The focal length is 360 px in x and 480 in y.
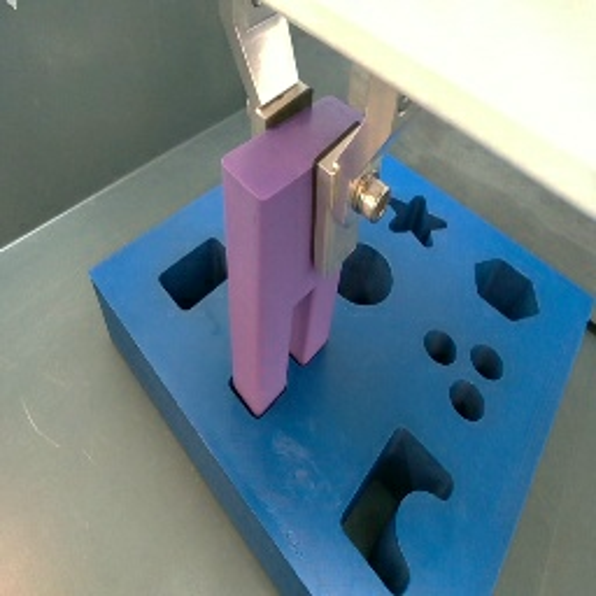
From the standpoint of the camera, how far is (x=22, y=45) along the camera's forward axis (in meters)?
0.260

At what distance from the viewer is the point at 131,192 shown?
1.077 ft

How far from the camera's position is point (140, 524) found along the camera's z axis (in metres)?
0.190

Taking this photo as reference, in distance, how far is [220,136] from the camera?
389 mm

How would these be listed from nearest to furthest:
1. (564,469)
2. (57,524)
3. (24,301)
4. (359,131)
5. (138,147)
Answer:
(359,131)
(57,524)
(564,469)
(24,301)
(138,147)

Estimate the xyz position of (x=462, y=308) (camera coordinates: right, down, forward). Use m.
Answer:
(0.105, 0.005, 0.222)

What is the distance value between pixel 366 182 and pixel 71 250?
0.851ft

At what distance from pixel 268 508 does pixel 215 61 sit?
1.133 ft

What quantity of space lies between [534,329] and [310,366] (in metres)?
0.141

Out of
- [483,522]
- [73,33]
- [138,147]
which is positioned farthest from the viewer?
[138,147]

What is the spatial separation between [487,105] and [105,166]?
336 mm

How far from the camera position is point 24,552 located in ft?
0.588

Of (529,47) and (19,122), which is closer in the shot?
(529,47)

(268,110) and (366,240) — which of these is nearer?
(268,110)

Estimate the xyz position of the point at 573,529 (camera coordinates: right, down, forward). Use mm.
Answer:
(164, 101, 209)

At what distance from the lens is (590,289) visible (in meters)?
0.293

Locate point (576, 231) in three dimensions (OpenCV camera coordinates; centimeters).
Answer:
(23.5, -4.1, 29.7)

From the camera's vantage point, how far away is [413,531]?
0.153m

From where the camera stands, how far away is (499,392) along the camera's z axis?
0.633 ft

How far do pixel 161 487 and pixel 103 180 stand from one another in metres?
0.224

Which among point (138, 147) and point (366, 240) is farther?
point (138, 147)

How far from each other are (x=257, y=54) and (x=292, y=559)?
0.142 meters

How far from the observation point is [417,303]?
221 millimetres
